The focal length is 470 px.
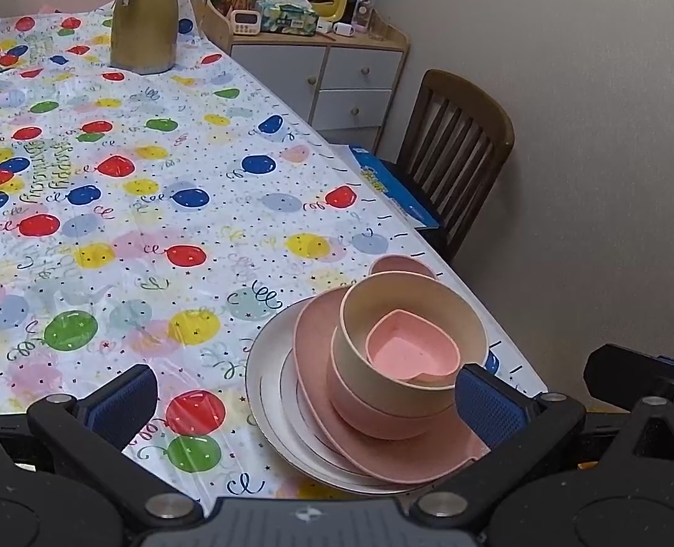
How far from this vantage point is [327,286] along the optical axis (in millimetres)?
493

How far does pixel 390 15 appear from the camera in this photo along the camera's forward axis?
1.31 m

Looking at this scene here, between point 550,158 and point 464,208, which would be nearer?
point 550,158

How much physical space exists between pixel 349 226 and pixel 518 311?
833mm

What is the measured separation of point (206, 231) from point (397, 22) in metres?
1.13

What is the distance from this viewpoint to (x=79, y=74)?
726mm

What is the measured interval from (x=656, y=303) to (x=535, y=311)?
359 mm

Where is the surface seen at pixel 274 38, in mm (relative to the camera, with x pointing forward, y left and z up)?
(1048, 149, 586)

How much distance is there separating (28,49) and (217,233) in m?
0.71

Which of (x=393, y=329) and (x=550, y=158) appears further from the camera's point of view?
(x=550, y=158)

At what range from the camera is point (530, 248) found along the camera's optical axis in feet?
3.77

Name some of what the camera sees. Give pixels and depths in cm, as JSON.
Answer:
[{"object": "white plate", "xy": [266, 390], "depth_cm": 35.9}, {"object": "gold jug", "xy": [145, 12], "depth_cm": 70.9}, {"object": "pink bowl", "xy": [369, 412], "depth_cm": 31.4}, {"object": "balloon-print cloth", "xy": [64, 192], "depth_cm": 49.1}, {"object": "cluttered cabinet", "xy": [344, 67], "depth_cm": 121.7}, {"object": "small pink heart-shaped dish", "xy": [412, 350], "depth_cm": 36.1}]

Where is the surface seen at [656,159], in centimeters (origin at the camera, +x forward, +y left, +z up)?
(81.5, -69.8, 23.7)

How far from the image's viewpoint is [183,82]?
2.575 feet

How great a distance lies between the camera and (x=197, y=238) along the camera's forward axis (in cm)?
49.4

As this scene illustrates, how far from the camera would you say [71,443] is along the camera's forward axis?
0.236 ft

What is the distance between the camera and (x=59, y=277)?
0.40 m

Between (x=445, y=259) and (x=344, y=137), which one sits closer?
(x=445, y=259)
